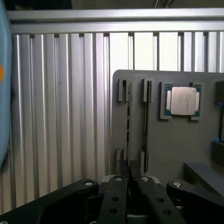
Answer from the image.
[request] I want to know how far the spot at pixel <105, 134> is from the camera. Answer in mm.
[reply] Its depth is about 299 millimetres.
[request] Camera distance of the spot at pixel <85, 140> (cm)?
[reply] The depth is 30.0 centimetres.
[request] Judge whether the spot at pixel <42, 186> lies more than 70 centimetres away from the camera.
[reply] Nope.
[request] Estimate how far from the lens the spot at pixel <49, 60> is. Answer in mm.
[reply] Roughly 299 millimetres.
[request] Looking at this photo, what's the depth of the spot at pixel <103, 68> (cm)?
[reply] About 29.9 centimetres from the camera.
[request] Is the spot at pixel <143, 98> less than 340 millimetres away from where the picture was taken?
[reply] Yep.
